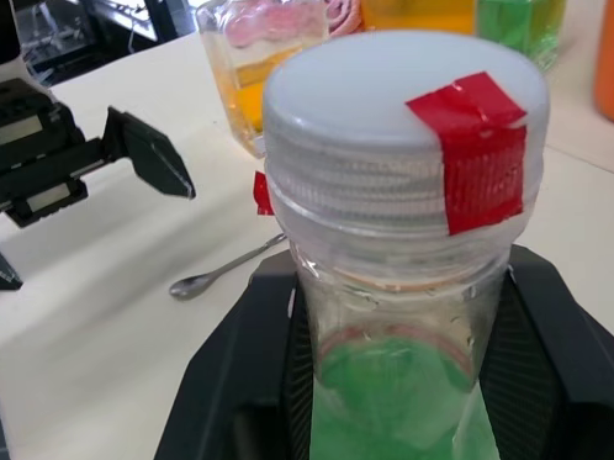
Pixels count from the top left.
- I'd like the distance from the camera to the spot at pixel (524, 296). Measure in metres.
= 0.067
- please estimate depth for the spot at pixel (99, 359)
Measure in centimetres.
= 28.1
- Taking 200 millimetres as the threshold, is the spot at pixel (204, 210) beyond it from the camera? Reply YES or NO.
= YES
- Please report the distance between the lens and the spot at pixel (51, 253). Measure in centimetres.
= 36.1
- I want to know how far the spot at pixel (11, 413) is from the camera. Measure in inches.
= 10.4
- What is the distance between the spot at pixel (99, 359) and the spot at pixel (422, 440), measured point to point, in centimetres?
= 23.8
